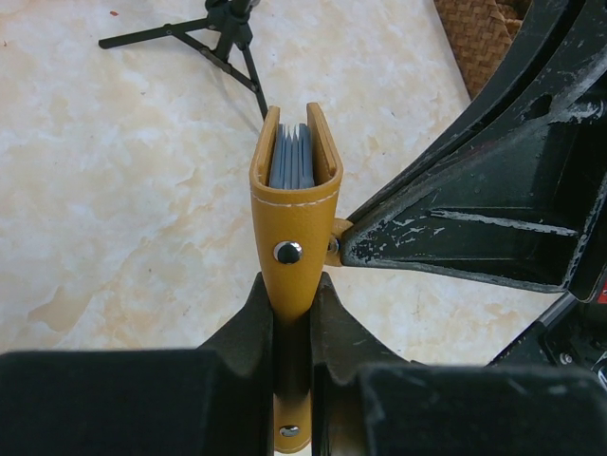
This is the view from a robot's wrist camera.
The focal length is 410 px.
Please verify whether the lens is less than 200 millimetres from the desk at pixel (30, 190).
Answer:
no
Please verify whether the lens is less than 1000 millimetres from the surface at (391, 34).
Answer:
yes
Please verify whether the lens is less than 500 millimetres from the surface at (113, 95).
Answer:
yes
